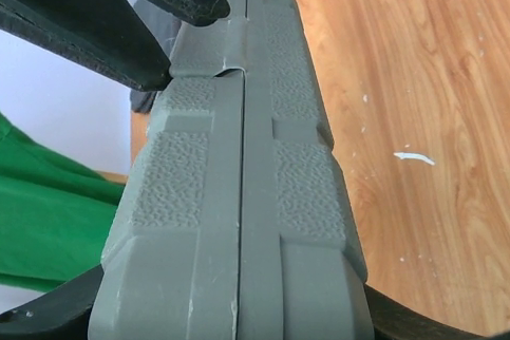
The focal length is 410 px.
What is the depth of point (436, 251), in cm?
26.9
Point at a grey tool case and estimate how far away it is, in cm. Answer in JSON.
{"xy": [263, 260], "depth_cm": 6.1}
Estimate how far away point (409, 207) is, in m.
0.290
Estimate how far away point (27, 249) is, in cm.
53.6
